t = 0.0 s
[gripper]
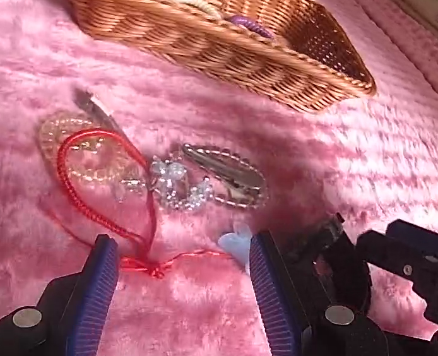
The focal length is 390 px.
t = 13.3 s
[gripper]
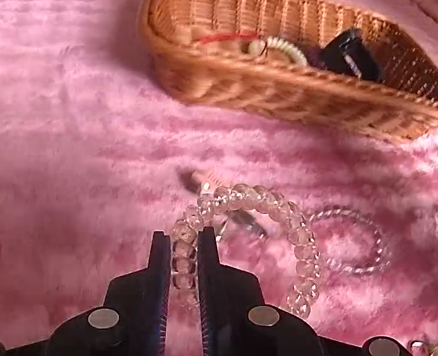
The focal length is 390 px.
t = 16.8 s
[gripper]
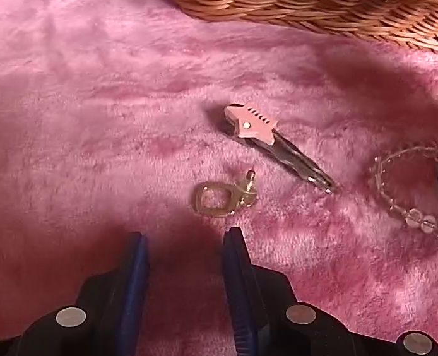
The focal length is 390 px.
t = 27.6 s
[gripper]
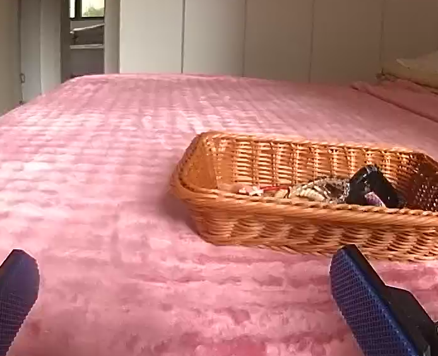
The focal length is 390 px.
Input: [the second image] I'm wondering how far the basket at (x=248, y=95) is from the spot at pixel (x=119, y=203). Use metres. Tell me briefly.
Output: Just about 0.127m.
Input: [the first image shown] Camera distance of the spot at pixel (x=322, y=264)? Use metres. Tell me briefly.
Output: Roughly 0.235m from the viewpoint.
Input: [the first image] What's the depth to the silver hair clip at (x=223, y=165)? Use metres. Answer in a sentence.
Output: It's roughly 0.249m from the lens.
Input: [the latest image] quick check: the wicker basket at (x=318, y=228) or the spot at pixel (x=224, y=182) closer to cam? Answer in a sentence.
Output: The wicker basket at (x=318, y=228) is in front.
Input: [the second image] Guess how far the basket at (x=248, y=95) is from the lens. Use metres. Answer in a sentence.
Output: The basket at (x=248, y=95) sits about 0.278m away.
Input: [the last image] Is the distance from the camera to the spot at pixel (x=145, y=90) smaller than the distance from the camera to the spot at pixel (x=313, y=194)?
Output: no
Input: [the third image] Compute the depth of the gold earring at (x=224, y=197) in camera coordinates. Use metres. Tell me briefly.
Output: Somewhere near 0.143m.
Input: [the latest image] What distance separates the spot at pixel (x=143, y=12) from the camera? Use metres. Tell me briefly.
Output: Roughly 1.992m.
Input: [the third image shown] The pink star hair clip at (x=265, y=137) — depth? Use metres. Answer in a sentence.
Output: The camera is 0.153m from the pink star hair clip at (x=265, y=137).
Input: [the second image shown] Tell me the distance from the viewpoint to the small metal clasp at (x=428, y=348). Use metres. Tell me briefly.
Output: About 0.188m.
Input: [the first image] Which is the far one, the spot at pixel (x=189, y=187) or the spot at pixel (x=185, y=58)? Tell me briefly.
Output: The spot at pixel (x=185, y=58), I'd say.
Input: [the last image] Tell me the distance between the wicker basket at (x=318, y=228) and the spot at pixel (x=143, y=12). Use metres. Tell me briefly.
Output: roughly 1.993m
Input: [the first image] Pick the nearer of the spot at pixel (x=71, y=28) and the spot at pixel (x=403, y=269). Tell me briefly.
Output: Closer: the spot at pixel (x=403, y=269)
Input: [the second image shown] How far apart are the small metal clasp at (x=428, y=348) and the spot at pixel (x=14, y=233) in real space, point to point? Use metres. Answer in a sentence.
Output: That's roughly 0.237m.
